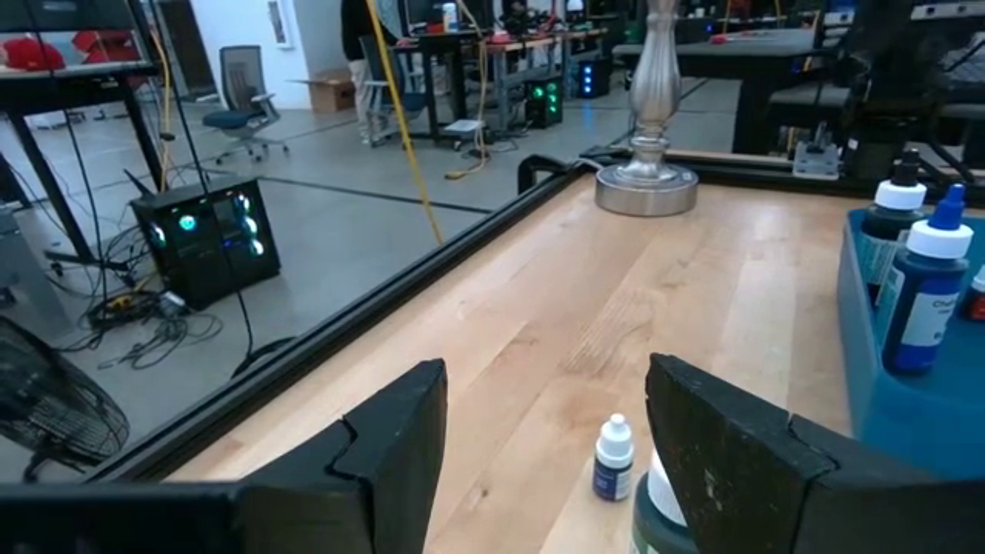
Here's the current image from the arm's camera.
[request] What is the depth gap between the gripper fingertips and the small bottle at (613, 447), along the approach direction only, in cm?
[reply] Around 9.8 cm forward.
[request] Guess how far the blue-labelled bottle at (921, 287) is from the lens. Measure in cm.
[reply] Looks like 27.8 cm.
[request] What lateral and vertical jog brings the TCP onto the line toward the small bottle at (613, 447), in cm?
[reply] 4.5 cm to the right and 9.8 cm down to line up with the small bottle at (613, 447).
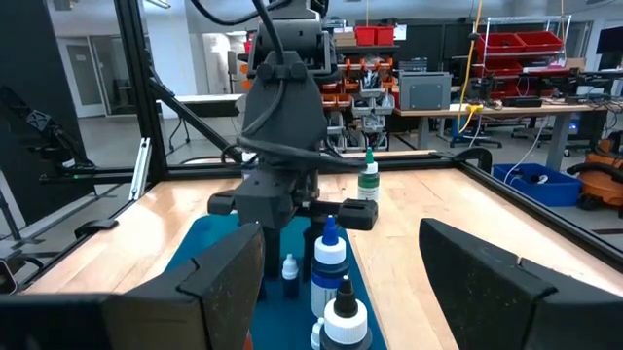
[request] What is the depth gap between the gripper fingertips and the blue bottle at (329, 263), along the approach direction only, in cm?
[reply] Around 13.0 cm forward.
